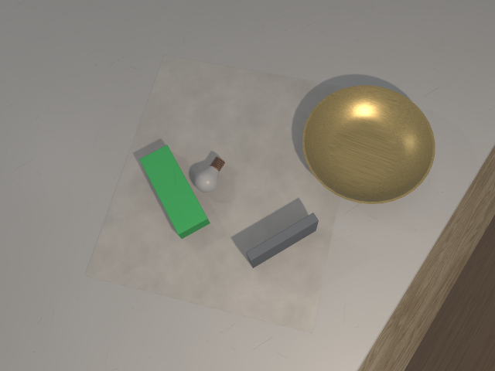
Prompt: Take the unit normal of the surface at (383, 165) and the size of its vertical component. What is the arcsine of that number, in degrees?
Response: 90 degrees

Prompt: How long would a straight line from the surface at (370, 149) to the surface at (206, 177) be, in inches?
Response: 9 in

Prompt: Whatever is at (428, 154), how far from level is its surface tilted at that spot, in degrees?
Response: 60 degrees

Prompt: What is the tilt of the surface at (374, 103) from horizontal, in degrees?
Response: 45 degrees

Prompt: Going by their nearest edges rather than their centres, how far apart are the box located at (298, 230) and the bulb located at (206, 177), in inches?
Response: 4 in

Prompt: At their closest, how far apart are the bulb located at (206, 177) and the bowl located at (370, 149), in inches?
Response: 4 in

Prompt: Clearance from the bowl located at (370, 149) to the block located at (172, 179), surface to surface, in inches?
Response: 6 in

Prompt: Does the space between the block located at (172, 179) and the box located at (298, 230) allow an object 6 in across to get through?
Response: no

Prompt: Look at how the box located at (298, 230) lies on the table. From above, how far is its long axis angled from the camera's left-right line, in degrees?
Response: 30 degrees

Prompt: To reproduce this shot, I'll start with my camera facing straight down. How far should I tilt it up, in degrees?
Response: 20 degrees

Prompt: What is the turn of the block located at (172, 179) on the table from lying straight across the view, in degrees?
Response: 61 degrees

